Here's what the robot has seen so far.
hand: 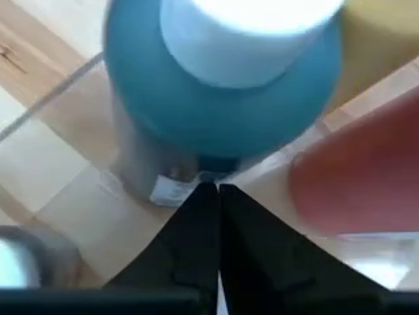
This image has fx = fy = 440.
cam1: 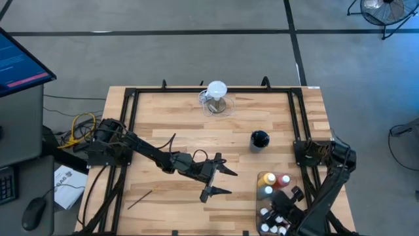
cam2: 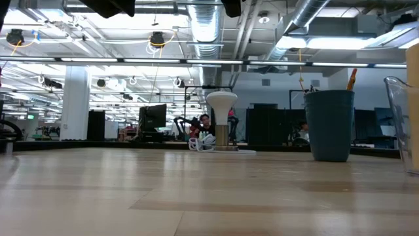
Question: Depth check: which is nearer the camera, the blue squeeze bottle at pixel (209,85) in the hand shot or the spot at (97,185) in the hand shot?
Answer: blue squeeze bottle at pixel (209,85) in the hand shot

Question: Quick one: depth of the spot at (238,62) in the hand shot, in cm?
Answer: 6.5

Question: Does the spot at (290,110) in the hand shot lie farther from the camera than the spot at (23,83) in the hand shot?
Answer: no

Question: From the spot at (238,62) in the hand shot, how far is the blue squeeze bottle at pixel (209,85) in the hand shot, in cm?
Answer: 1.1

